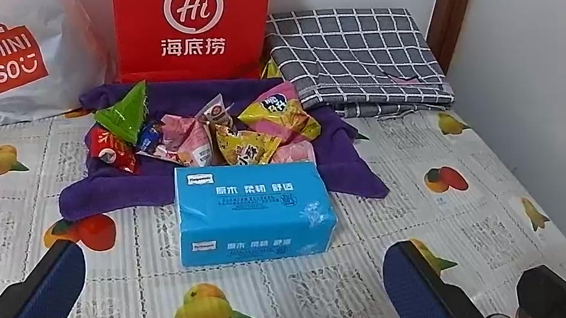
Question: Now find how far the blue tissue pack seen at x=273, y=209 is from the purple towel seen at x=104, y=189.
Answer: 18 centimeters.

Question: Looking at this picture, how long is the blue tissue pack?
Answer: 15 centimeters.

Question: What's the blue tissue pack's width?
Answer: 10 centimeters.

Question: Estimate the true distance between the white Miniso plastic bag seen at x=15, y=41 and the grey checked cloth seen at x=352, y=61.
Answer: 54 centimeters.

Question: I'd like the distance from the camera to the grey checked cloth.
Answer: 64 centimeters.

